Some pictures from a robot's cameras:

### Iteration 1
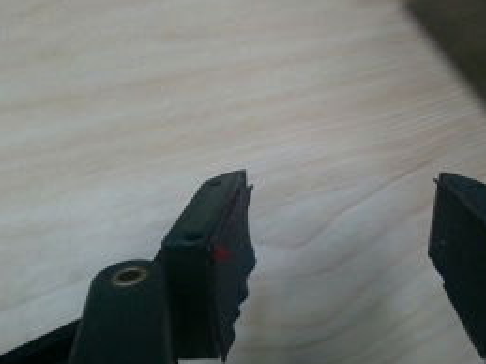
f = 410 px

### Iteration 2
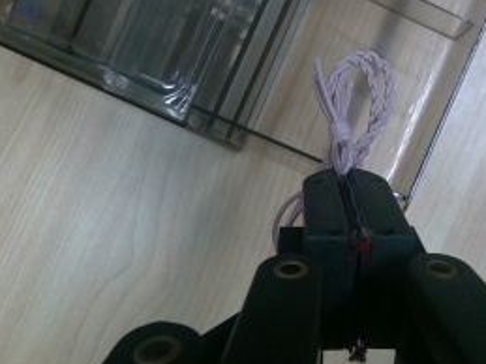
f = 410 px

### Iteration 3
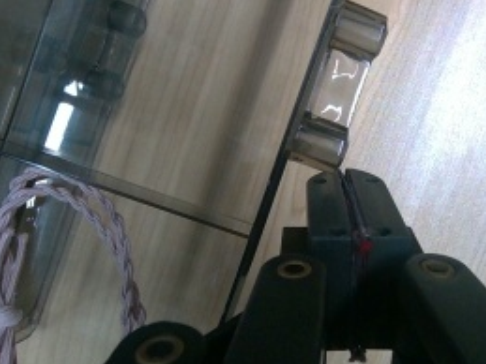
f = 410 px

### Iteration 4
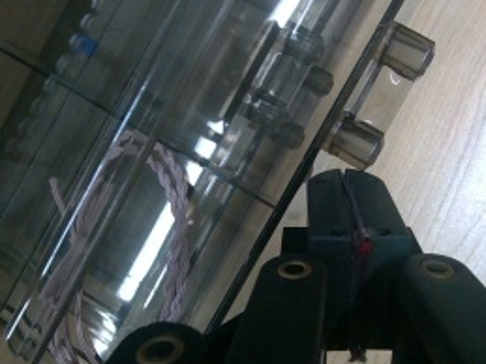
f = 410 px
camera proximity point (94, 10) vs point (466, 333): point (466, 333)
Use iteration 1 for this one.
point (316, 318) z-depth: 11 centimetres
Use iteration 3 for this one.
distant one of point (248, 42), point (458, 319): point (248, 42)
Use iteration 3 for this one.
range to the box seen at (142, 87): 18 centimetres
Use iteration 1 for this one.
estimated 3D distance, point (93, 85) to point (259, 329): 11 centimetres
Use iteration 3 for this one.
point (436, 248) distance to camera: 16 centimetres
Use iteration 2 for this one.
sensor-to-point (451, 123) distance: 22 centimetres
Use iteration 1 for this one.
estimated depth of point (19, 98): 17 centimetres
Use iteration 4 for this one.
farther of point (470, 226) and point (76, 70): point (76, 70)
